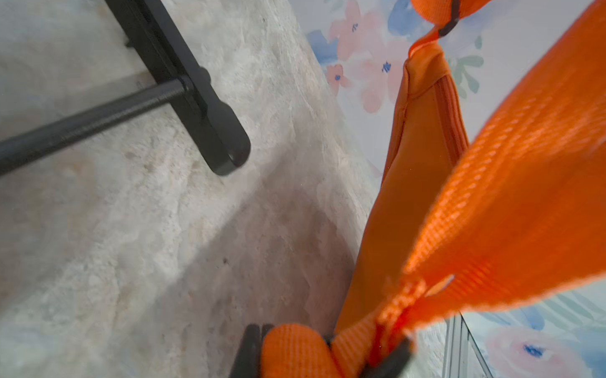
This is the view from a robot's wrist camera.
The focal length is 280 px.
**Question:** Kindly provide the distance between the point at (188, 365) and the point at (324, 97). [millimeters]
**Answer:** Best guess: 303 millimeters.

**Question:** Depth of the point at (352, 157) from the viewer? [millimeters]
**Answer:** Around 386 millimeters.

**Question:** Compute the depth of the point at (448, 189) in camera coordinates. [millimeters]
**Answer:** It's 81 millimeters away.

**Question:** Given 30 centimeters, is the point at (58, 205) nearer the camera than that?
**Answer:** Yes.

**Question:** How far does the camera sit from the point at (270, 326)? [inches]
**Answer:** Roughly 3.5 inches.

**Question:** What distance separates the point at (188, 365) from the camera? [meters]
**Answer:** About 0.165 meters.

